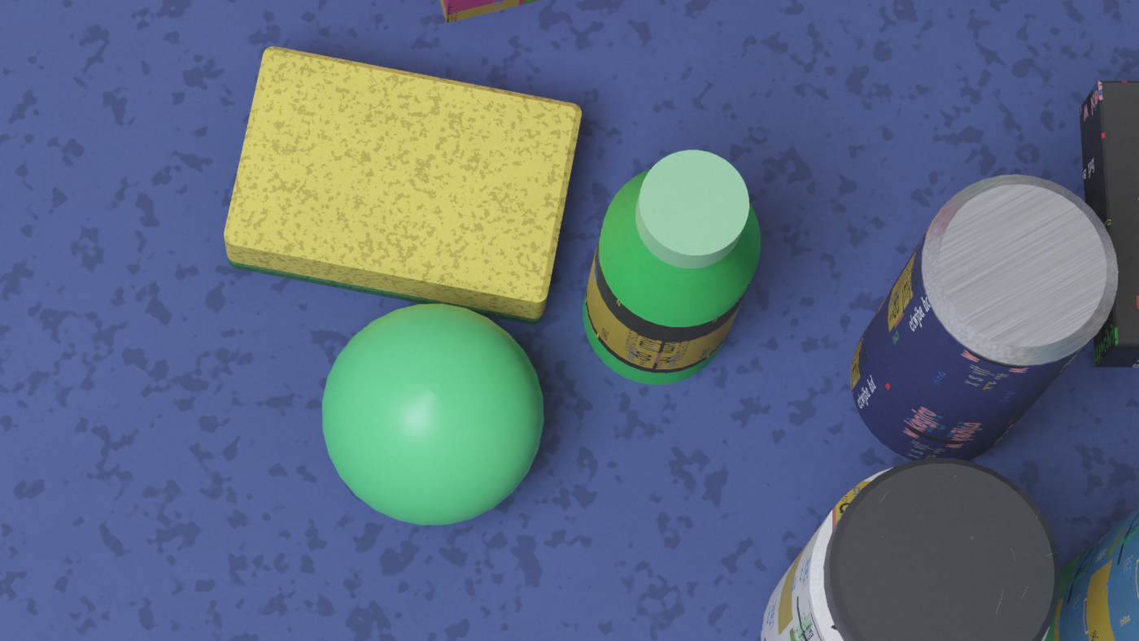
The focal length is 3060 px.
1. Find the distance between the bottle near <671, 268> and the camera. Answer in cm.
84 cm
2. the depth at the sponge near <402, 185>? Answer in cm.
92 cm
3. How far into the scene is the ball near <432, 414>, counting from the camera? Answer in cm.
86 cm
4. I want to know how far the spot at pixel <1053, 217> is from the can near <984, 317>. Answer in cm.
3 cm
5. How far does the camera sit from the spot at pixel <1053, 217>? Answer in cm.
82 cm
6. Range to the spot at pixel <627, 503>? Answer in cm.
93 cm
